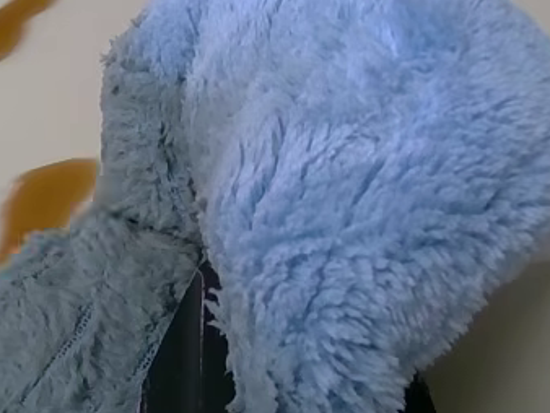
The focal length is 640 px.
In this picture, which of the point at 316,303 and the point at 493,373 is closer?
the point at 316,303

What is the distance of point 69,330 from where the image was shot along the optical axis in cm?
10.2

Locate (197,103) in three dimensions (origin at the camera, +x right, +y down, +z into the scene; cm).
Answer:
(-1.2, -1.5, 9.5)

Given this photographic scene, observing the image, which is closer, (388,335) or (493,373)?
(388,335)

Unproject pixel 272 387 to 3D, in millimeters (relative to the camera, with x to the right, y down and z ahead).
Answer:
(0, 20, 70)

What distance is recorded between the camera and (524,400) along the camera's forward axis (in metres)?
0.107

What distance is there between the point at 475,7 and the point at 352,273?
0.042 m

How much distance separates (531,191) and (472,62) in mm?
18

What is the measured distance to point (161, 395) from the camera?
0.086 meters

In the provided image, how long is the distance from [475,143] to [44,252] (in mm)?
73

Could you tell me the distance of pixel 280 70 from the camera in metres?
0.086

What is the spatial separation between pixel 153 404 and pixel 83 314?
2.4 centimetres

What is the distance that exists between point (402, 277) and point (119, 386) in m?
0.051

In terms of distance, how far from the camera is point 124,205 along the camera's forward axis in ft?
0.360

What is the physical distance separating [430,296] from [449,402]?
0.044 m

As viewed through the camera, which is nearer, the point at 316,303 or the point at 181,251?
the point at 316,303

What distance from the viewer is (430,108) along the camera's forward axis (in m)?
0.080

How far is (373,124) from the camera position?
7.9 centimetres

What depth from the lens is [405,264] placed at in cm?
7.3

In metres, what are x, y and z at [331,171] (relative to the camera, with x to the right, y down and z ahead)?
(0.006, -0.004, 0.076)

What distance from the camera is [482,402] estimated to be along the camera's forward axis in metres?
0.109
